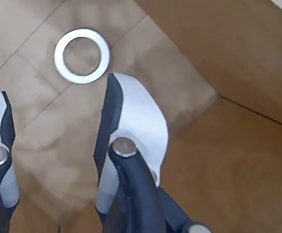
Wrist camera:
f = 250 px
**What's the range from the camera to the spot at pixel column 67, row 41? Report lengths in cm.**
21.8

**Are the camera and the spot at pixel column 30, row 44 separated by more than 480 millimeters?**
no

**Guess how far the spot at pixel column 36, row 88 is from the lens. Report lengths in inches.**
9.4

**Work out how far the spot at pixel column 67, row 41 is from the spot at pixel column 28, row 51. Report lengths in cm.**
4.2

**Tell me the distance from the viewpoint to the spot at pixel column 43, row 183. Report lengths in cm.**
27.6

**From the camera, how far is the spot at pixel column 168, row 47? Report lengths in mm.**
256

